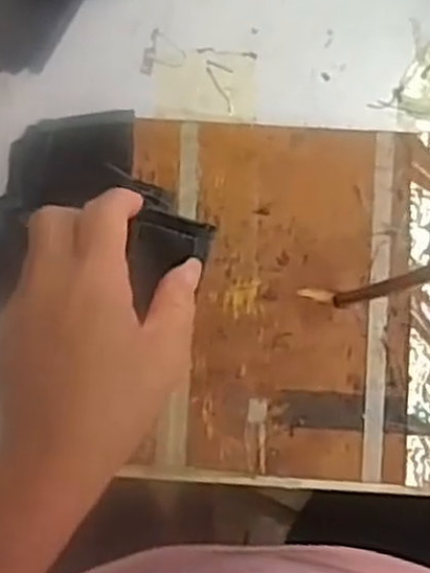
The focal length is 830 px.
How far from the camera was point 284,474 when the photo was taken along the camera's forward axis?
427mm

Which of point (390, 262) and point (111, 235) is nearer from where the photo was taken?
point (111, 235)

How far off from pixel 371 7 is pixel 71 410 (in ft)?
0.883

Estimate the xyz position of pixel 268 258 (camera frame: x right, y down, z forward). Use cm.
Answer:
(2.7, -1.5, 42.7)

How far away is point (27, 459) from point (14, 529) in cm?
2.7

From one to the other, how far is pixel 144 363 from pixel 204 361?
8.9 centimetres

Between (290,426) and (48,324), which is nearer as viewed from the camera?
(48,324)

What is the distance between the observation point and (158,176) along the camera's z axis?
1.398 ft

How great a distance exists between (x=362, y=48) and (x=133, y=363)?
220 mm

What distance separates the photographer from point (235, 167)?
427 mm

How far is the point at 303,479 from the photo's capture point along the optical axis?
42.8 centimetres

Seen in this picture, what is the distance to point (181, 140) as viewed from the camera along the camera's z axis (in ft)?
1.400

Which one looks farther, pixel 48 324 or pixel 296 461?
pixel 296 461

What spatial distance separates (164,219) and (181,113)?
0.066 metres

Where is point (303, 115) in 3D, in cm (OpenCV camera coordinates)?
(4.8, -9.2, 44.0)

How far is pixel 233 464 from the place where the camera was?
42.6 centimetres

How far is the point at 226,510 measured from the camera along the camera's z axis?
0.864 metres

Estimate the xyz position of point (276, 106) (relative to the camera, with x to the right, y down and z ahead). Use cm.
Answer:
(3.3, -9.8, 44.1)

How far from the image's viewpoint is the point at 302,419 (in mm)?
426

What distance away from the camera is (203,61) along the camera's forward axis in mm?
441

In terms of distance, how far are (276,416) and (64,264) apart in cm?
14.3
